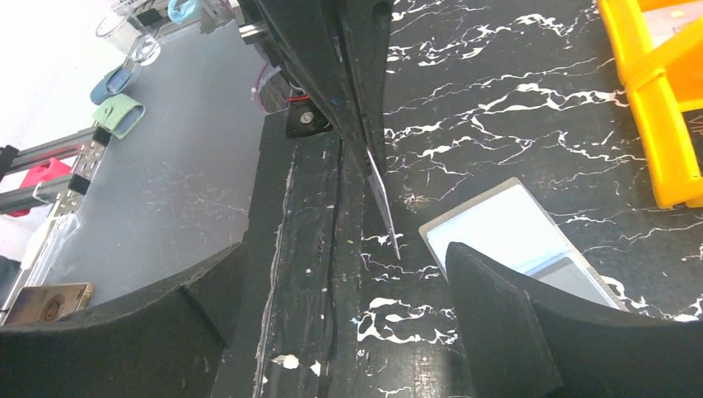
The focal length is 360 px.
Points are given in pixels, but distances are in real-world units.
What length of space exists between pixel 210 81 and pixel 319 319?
0.497 metres

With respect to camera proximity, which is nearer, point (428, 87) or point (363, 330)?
point (363, 330)

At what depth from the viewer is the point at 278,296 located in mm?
386

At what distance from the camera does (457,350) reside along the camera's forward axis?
0.294 metres

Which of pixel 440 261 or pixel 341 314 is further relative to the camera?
pixel 341 314

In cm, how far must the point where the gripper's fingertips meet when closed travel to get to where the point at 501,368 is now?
7.3

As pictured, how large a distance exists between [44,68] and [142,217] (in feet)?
2.495

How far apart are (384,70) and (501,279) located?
3.77 inches

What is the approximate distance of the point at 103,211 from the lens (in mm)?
593

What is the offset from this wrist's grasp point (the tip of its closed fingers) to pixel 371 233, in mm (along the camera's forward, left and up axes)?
(225, -22, -13)

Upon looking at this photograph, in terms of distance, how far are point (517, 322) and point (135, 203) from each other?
61.6 centimetres

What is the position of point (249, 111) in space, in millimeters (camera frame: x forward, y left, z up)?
(556, 158, 141)

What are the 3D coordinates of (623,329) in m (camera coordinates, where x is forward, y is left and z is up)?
(0.052, -0.040, -0.019)

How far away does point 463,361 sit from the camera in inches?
11.36

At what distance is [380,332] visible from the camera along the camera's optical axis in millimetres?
325

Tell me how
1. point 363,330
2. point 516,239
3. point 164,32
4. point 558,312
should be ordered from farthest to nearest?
point 164,32, point 363,330, point 516,239, point 558,312

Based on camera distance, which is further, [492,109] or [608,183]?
[492,109]

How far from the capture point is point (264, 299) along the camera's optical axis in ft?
1.271

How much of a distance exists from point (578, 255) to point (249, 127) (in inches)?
17.60

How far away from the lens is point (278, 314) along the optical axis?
0.376 m

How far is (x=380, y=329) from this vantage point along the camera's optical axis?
326 mm

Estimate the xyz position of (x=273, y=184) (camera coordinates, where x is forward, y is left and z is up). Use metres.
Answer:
(0.463, 0.102, 0.023)

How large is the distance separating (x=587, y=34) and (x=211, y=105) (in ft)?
1.774

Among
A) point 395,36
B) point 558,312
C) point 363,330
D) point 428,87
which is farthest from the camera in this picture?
point 395,36

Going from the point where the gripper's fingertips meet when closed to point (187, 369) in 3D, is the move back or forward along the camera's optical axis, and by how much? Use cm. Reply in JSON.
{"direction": "back", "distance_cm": 5.7}

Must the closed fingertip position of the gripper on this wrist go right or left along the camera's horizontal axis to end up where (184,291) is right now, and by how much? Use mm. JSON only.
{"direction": "left", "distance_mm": 41}

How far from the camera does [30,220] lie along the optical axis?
0.711m
